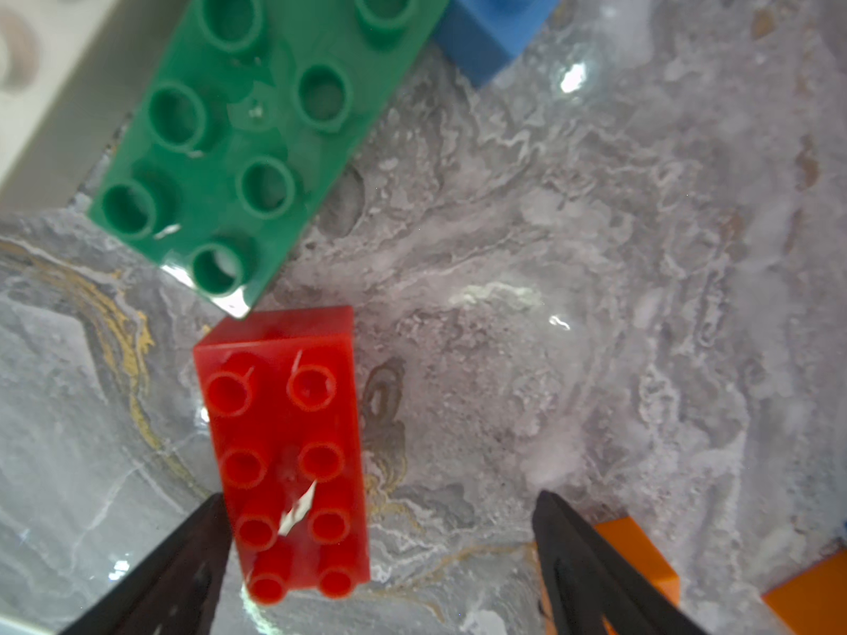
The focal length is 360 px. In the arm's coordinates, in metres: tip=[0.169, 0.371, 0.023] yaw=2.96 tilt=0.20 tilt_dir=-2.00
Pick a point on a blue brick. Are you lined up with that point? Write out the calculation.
Blue brick: at (487, 28)
Where the gripper would land: (380, 484)
Offset right in the image ≈ 0.015 m
Offset up in the image ≈ 0.099 m
Image right, in the arm's axes = (cos(yaw), sin(yaw)) = (cos(2.96), sin(2.96)) = (-0.984, 0.181)
Image up, in the arm's axes = (-sin(yaw), cos(yaw)) = (-0.181, -0.984)
Move = offset right × image right + offset up × image up = 0.015 × (-0.984, 0.181) + 0.099 × (-0.181, -0.984) = (-0.033, -0.095) m
Target = tip + move = (0.169, 0.371) + (-0.033, -0.095) = (0.136, 0.276) m
Length of the move = √((-0.033)² + (-0.095)²) = 0.101 m
Lined up (within 0.02 m)? 0.101 ≥ 0.02, so no
